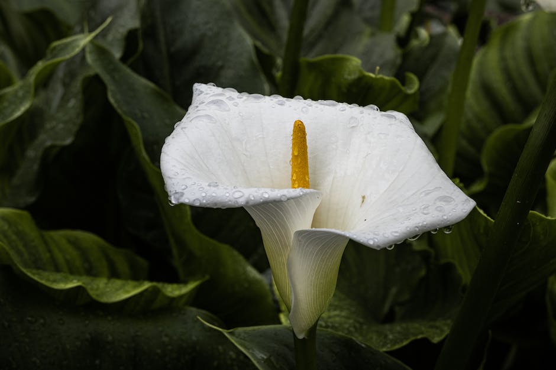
- How wide should I open the fingers to get around the white flower funnel? (in inches) Number only.
= 4.1
- Say the depth of the broad green leaf at column 186, row 240. (in inches) Number only.
= 18.4
- Compute the depth of the white flower funnel in camera coordinates. (in inches) Number only.
= 13.9
